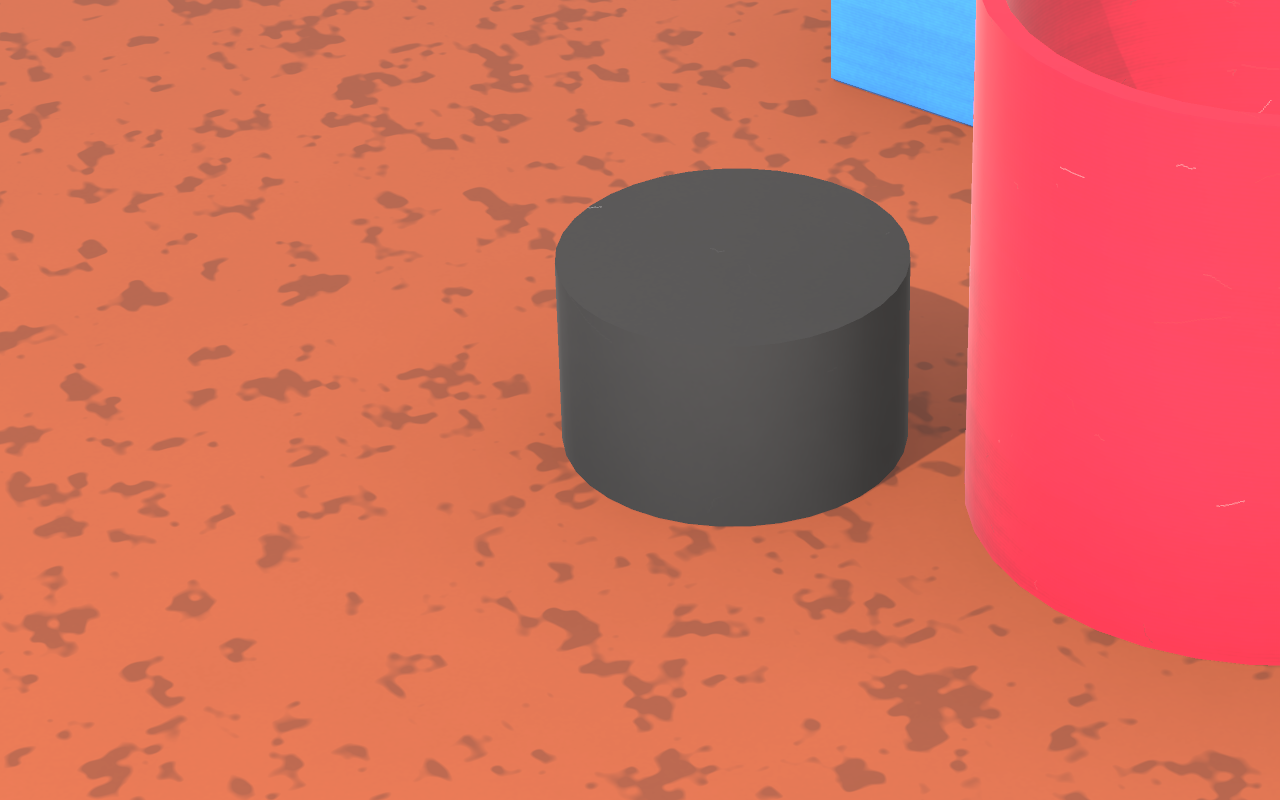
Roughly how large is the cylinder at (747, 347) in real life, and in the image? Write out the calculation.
Real span ≈ 4.9 cm
Endpoints: (558, 347), (908, 347)
Span in the image = 908 − 558 = 350 px
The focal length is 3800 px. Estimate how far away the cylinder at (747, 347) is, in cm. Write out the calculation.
Distance from the camera = focal length × real span ÷ span in the image = 3800 × 4.9 ÷ 350 = 53.2 cm
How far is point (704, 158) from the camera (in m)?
0.624
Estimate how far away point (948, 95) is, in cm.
63.0
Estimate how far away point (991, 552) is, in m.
0.524
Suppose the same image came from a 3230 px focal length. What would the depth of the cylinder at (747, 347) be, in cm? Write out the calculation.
Distance from the camera = focal length × real span ÷ span in the image = 3230 × 4.9 ÷ 350 = 45.2 cm
